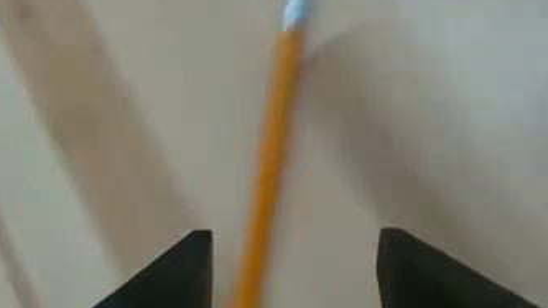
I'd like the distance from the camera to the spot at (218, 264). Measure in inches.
The spot at (218, 264) sits about 7.5 inches away.

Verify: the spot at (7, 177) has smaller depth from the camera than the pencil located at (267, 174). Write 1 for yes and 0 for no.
0

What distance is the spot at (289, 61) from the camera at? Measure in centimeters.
19.1 centimeters or so.

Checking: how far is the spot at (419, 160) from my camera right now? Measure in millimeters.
It's about 176 millimeters away.

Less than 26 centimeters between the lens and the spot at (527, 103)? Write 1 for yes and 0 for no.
1

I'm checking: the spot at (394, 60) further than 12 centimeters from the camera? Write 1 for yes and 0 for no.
1

